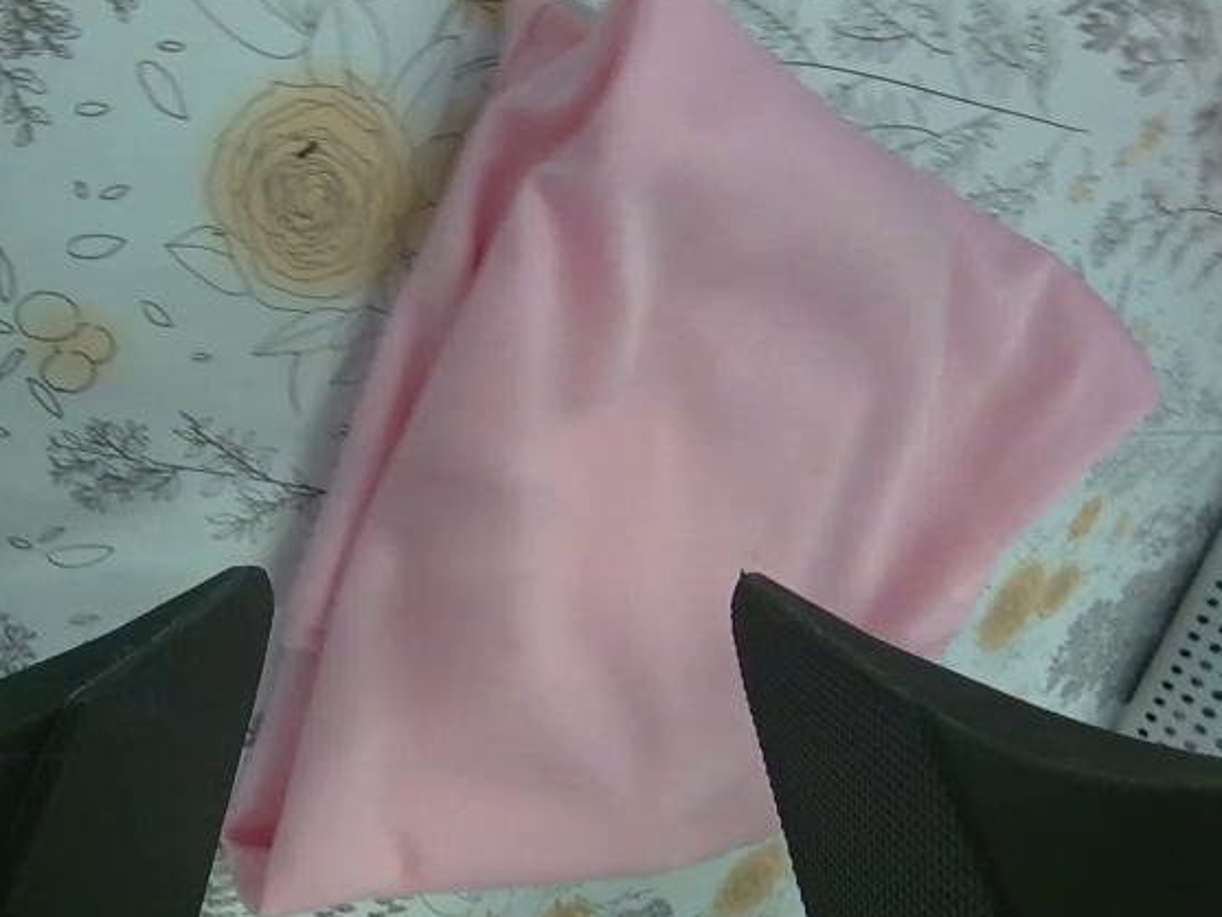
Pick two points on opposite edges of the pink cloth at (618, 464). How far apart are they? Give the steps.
Actual size ≈ 21.8 cm
Endpoints: (264, 913), (873, 144)
Size in pixels = √((873 - 264)² + (913 - 144)²) = 981 px
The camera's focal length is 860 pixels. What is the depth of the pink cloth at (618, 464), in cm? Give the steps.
Distance from the camera = focal length · actual size / size in pixels = 860 · 21.8 / 981 = 19.1 cm
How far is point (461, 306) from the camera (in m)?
0.17
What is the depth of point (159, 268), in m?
0.15
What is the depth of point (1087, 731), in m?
0.08
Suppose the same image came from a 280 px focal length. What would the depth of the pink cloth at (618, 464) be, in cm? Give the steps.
Distance from the camera = focal length · actual size / size in pixels = 280 · 21.8 / 981 = 6.2 cm
